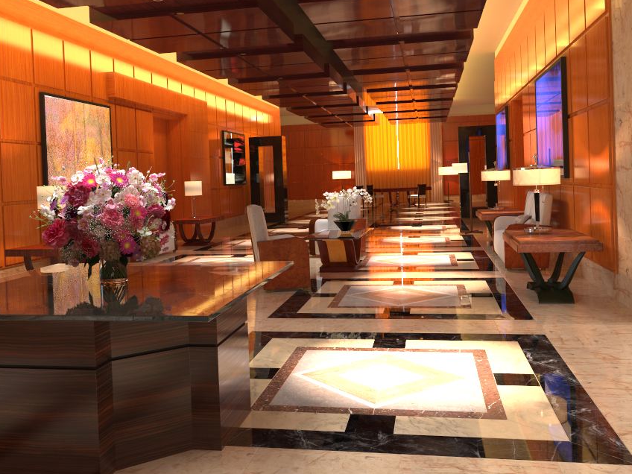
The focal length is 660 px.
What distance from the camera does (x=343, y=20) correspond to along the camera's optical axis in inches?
332

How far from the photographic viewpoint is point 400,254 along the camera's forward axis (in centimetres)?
1044

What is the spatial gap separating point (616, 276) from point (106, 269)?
488 centimetres

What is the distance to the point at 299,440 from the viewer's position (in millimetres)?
3230

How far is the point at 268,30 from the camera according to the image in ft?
28.9

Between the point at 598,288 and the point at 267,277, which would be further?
the point at 598,288

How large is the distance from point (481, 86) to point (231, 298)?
21.5m

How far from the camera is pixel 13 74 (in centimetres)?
836

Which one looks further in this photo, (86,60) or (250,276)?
(86,60)

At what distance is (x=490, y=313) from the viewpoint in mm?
5932

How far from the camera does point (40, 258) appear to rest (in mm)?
9032

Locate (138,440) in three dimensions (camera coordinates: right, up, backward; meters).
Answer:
(-0.79, -0.91, -2.99)

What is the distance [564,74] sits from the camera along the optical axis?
7.87m

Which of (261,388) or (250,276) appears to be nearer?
(250,276)

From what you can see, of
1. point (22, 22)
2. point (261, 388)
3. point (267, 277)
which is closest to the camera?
point (267, 277)

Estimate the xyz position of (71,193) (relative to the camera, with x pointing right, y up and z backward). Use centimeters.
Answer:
(-119, 21, -317)

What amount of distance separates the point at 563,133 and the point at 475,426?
5.52m

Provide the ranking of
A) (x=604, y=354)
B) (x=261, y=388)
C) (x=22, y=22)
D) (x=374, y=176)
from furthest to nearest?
(x=374, y=176) → (x=22, y=22) → (x=604, y=354) → (x=261, y=388)

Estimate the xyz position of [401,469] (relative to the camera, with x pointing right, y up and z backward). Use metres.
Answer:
(0.36, -0.98, -2.89)

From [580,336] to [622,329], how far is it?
1.37 ft

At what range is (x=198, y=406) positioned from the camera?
3124 mm

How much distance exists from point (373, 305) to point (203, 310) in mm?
3960

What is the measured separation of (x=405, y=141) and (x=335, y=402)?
26.7m
